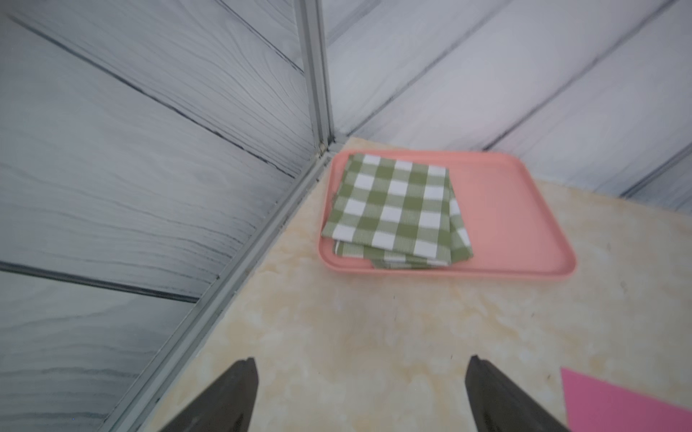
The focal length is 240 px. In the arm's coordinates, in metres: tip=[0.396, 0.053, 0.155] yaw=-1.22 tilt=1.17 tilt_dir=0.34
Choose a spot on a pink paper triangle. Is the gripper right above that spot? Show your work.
Pink paper triangle: at (604, 407)
Going straight down, the gripper lands at: (348, 405)
Error right in the image ≈ 0.215 m
Error up in the image ≈ -0.002 m
Image right, in the arm's axes = (cos(yaw), sin(yaw)) = (cos(-1.22), sin(-1.22)) = (0.344, -0.939)
Image up, in the arm's axes = (-sin(yaw), cos(yaw)) = (0.939, 0.344)
Move = error right × image right + error up × image up = 0.215 × (0.344, -0.939) + (-0.002) × (0.939, 0.344) = (0.072, -0.203) m
Goal = tip + move = (0.396, 0.053) + (0.072, -0.203) = (0.468, -0.150) m
Distance to move = √(0.072² + (-0.203)²) = 0.215 m
Lined up (within 0.02 m)? 0.215 ≥ 0.02, so no
